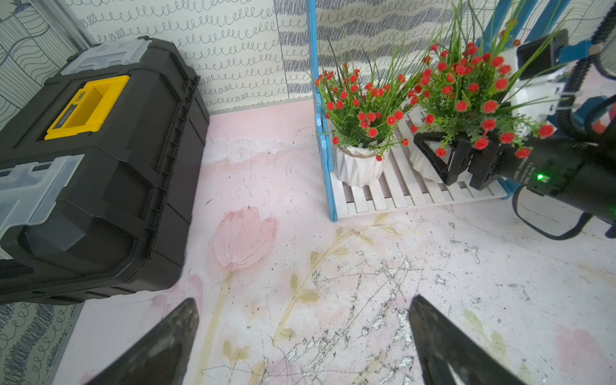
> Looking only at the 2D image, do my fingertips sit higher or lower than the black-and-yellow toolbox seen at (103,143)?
lower
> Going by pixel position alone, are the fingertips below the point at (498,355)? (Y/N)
N
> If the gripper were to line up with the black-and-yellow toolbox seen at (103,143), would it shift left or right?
left
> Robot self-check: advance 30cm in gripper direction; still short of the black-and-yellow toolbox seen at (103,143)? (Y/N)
N
